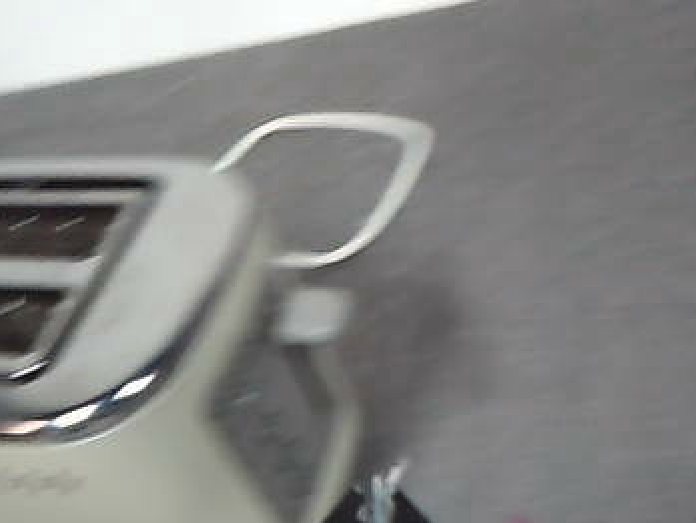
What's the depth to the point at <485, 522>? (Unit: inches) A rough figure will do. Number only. 17
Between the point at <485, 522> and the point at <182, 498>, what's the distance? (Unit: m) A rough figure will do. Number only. 0.17
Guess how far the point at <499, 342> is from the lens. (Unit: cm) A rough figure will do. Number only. 52
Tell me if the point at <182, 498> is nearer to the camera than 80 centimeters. yep
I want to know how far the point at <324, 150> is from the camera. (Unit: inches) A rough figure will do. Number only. 28
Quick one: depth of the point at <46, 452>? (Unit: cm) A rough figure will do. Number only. 32
